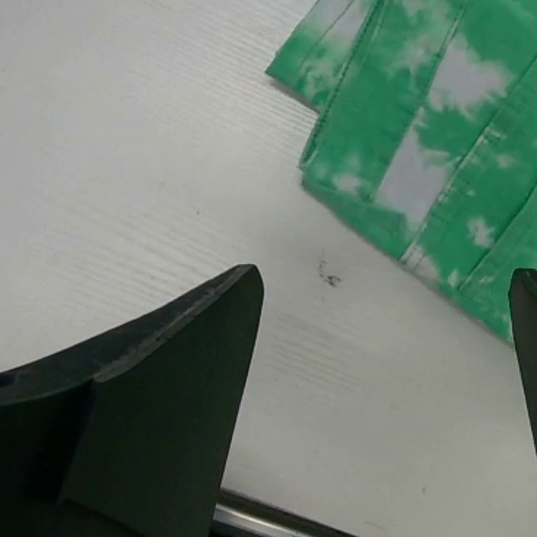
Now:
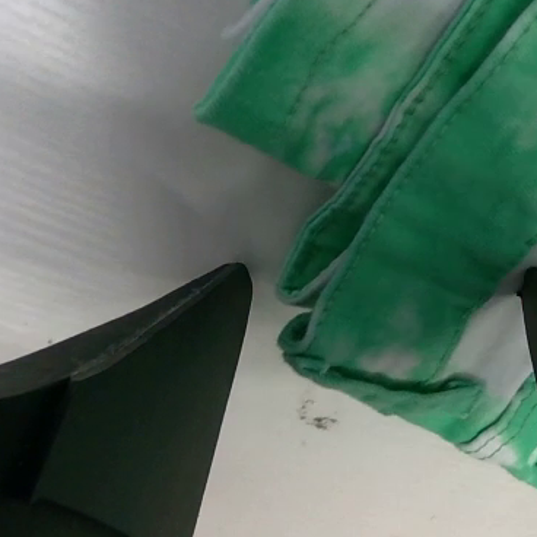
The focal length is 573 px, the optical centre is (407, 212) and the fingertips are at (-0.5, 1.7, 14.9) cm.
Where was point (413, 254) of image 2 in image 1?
[353, 129]
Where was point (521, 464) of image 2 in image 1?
[443, 280]
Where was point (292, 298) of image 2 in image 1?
[306, 165]
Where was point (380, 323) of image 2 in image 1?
[340, 161]
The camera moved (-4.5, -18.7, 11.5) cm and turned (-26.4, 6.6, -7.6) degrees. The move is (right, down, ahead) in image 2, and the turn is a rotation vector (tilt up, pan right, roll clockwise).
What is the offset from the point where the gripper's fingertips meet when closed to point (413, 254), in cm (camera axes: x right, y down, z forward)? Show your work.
In image 1: (353, 129)
Lens distortion: small
Without the rotation = (353, 129) rotated by (26.4, -6.6, 7.6) degrees = (300, -202)
Shift in y = -202 - 254 = -456 px
Pixels from centre = -202 - 212 = -414 px
Depth = (focal length * move down - pixels from centre * move ahead) / shift = (573 * (-18.7) - (-414) * 11.5) / (-456) = (-10715.1 - (-4761)) / (-456) = -5954.1 / (-456) = 13.1 cm
Right of the camera = (x - centre x) * depth / focal length = (413 - 407) * 13.1 / 573 = 0.1 cm
Down from the camera = (y - centre y) * depth / focal length = (254 - 212) * 13.1 / 573 = 1.0 cm
Offset = (right, down, depth) - fingertips = (0.1, 1.0, 13.1) - (-0.5, 1.7, 14.9) = (0.6, -0.7, -1.8) cm
Between the fingers? no
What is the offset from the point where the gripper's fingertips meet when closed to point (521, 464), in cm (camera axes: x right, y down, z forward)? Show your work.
In image 1: (443, 280)
Lens distortion: small
Without the rotation = (443, 280) rotated by (26.4, -6.6, 7.6) degrees = (385, 8)
Shift in y = 8 - 464 = -456 px
Pixels from centre = 8 - 212 = -204 px
Depth = (focal length * move down - pixels from centre * move ahead) / shift = (573 * (-18.7) - (-204) * 11.5) / (-456) = (-10715.1 - (-2346)) / (-456) = -8369.1 / (-456) = 18.4 cm
Right of the camera ~ 3.7 cm
Down from the camera ~ 8.2 cm
Offset = (right, down, depth) - fingertips = (3.7, 8.2, 18.4) - (-0.5, 1.7, 14.9) = (4.2, 6.5, 3.5) cm
Between the fingers? no
